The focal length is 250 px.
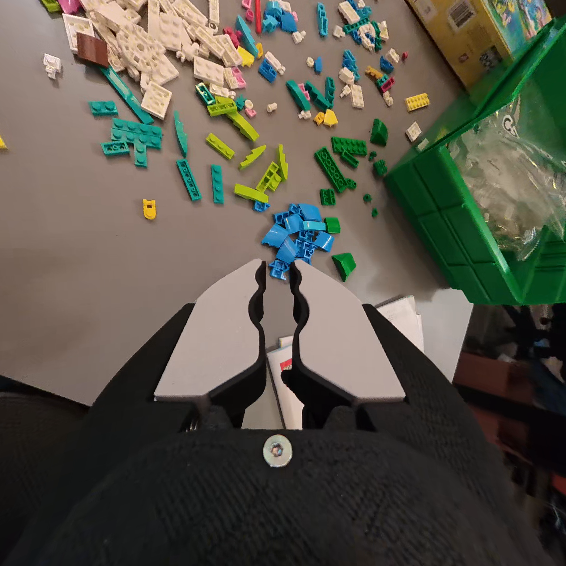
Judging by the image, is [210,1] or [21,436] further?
[210,1]

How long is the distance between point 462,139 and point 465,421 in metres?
0.354

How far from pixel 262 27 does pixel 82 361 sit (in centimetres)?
32.3

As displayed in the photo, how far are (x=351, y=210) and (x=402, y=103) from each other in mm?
181

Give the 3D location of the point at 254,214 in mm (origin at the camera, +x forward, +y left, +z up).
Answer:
(224, 26, 62)

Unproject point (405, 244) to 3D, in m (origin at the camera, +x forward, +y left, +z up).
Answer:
(0.314, -0.154, 0.050)

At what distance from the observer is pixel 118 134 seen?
0.174m

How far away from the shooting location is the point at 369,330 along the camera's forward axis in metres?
0.084

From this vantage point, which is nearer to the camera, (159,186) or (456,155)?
(159,186)

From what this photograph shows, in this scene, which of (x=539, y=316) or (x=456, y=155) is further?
(x=539, y=316)

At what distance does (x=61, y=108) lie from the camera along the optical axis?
6.45 inches

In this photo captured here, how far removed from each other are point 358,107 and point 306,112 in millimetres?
80

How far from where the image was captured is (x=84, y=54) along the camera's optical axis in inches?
6.43

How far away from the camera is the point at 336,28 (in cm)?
27.0

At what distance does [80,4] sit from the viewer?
0.551 ft

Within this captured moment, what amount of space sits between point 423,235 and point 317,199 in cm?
15.1

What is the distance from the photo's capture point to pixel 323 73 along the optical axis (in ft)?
0.874

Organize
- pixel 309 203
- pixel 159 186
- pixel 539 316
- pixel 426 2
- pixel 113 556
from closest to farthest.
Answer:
pixel 113 556 → pixel 159 186 → pixel 309 203 → pixel 426 2 → pixel 539 316

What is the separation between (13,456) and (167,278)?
14.3 centimetres

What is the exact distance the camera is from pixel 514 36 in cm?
34.0

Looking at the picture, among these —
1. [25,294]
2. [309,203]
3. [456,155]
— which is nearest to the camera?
[25,294]

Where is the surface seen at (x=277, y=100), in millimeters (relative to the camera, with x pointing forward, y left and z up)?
(239, 5, 179)

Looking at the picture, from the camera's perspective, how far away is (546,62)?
1.057 feet
